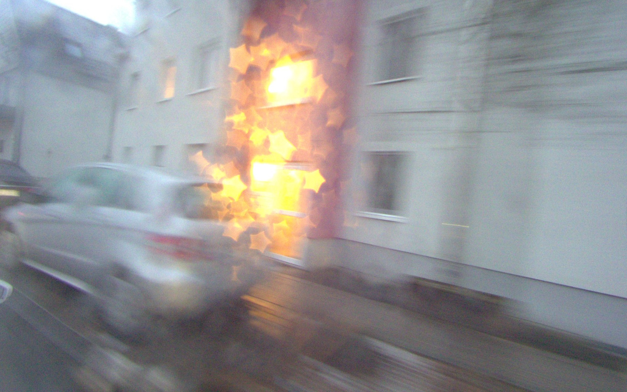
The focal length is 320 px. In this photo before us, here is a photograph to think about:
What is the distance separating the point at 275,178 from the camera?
301 inches

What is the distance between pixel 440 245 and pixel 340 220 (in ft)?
7.34

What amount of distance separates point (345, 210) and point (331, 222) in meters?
0.49

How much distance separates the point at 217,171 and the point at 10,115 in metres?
13.8

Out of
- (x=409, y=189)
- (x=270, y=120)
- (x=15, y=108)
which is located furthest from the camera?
(x=15, y=108)

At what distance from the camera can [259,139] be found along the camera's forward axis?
26.0 feet

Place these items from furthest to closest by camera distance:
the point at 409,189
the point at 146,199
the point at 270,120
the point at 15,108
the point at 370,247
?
the point at 15,108, the point at 270,120, the point at 370,247, the point at 409,189, the point at 146,199

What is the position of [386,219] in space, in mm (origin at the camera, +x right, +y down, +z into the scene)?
(1456, 287, 6536)

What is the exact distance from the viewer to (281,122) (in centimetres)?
743

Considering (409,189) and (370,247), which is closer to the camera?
(409,189)

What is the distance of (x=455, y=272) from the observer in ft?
18.4

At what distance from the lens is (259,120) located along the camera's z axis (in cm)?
797

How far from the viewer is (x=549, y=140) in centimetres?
484

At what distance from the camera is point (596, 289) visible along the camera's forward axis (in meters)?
4.42

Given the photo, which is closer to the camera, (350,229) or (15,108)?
(350,229)

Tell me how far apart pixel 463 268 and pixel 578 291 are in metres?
1.54

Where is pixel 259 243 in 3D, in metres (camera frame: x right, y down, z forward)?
(-0.65, 0.44, 3.80)

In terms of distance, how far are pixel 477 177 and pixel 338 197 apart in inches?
109

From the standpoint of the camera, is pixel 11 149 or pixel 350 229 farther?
pixel 11 149

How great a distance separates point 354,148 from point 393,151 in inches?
36.1

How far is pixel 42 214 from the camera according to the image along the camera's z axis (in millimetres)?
3964

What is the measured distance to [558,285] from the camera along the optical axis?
470cm

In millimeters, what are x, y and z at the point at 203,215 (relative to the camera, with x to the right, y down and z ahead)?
(-1085, 103, 3154)
